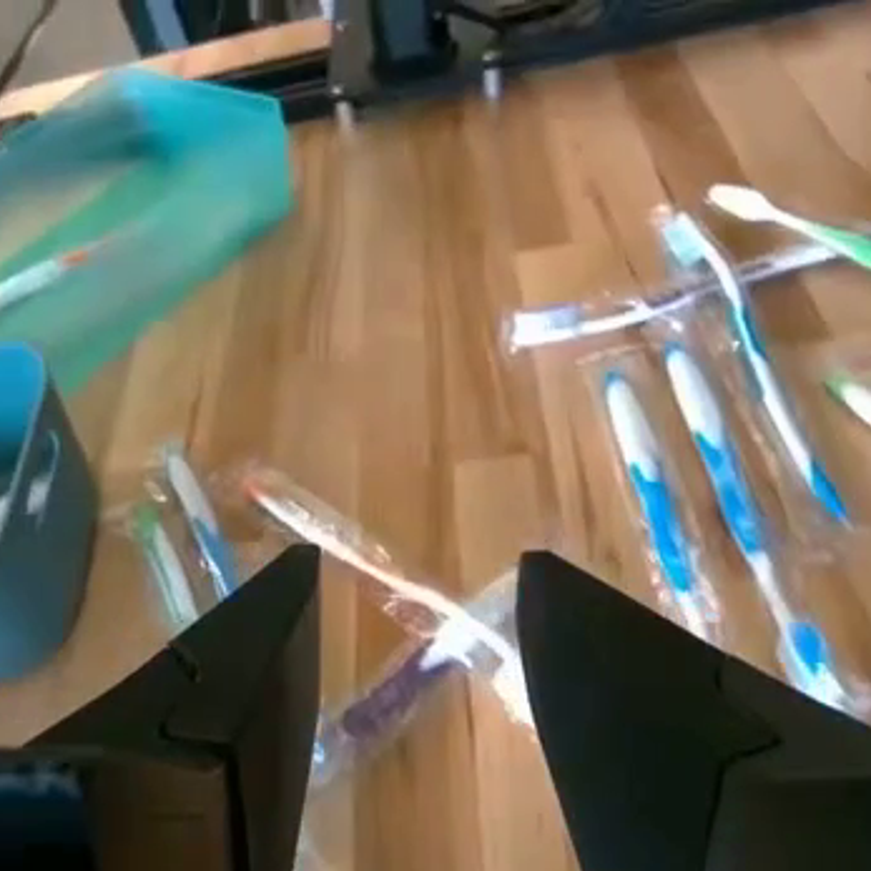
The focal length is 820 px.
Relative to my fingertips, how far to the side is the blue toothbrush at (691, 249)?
The TCP must translate sideways to align with the blue toothbrush at (691, 249), by 16.1 cm to the right.
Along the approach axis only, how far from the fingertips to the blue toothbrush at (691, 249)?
Along the gripper's pointing direction, the blue toothbrush at (691, 249) lies ahead of the fingertips by 32.2 cm.
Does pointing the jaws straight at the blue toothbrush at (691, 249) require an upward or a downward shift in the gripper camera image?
As shown by the wrist cam, the gripper reaches the blue toothbrush at (691, 249) in aim by moving up.
